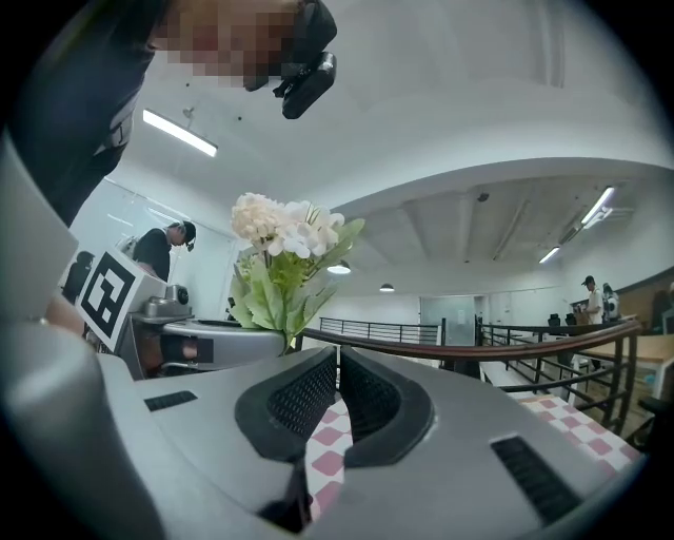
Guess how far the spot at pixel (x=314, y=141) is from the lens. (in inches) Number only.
89.2
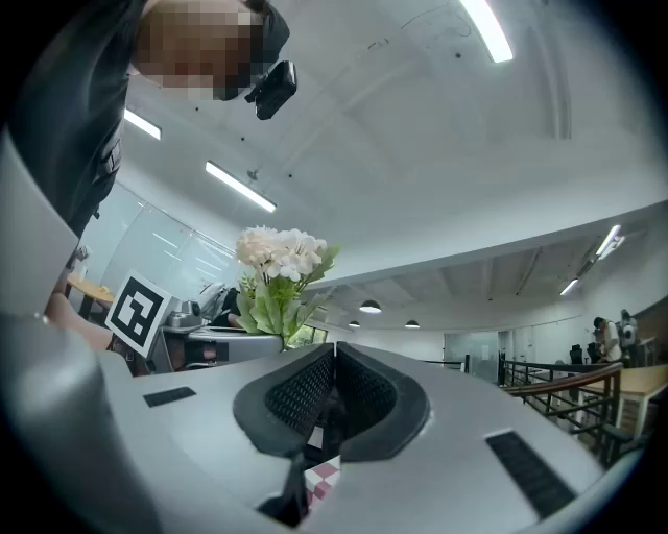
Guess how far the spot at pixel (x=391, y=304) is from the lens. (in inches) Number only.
278.9
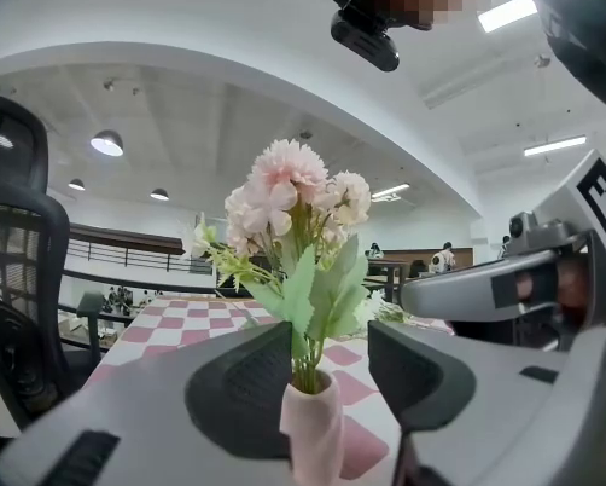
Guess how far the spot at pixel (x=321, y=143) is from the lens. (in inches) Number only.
147.0
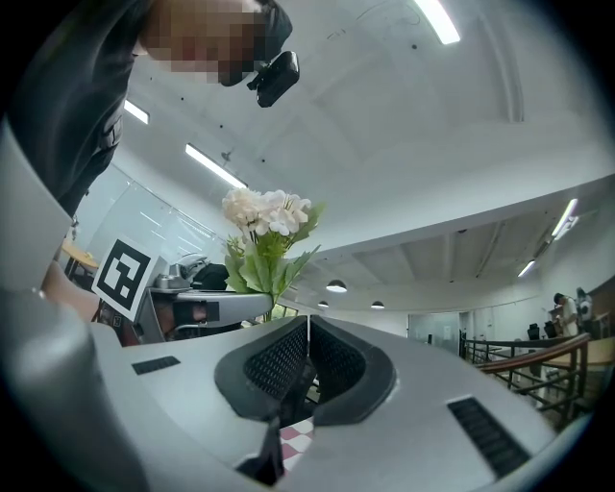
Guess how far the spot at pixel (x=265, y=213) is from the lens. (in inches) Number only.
6.7
